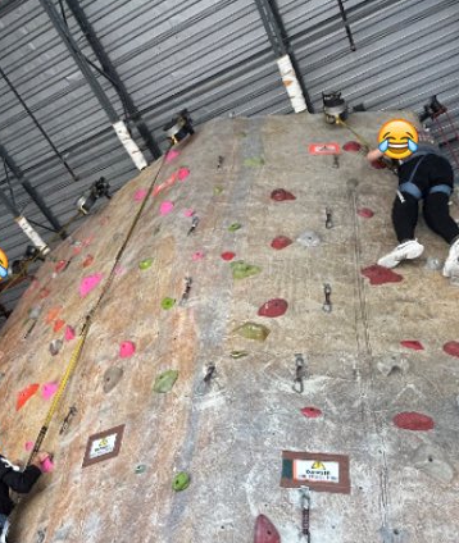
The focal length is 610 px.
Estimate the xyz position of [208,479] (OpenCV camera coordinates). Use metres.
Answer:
(-0.10, 1.02, 2.87)

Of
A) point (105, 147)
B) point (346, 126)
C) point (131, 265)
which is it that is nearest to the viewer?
point (131, 265)

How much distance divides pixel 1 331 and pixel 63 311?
1.79m

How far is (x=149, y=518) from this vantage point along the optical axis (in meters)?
2.81

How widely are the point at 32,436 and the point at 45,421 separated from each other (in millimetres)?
161

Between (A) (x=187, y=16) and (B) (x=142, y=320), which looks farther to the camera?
(A) (x=187, y=16)

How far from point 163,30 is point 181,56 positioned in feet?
1.11

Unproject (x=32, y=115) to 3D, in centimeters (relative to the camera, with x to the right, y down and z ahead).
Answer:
(-256, -195, 844)

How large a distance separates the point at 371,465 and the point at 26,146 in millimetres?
7321

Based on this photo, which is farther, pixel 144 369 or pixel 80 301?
pixel 80 301

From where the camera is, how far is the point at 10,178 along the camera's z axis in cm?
896

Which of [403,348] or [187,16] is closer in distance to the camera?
[403,348]

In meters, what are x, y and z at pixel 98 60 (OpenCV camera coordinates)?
(-1.58, -2.45, 7.89)

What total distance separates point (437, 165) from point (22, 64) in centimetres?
550

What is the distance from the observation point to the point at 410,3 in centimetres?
700

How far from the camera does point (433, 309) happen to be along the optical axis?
3.82 metres

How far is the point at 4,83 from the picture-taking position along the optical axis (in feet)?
27.0

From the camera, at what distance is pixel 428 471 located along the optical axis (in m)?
2.70

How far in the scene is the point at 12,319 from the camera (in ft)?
22.8

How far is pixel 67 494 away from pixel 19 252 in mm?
7279

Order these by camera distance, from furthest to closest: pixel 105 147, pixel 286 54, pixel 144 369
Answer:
pixel 105 147, pixel 286 54, pixel 144 369

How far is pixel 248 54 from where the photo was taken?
7650 millimetres

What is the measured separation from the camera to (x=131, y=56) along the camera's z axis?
7892 mm
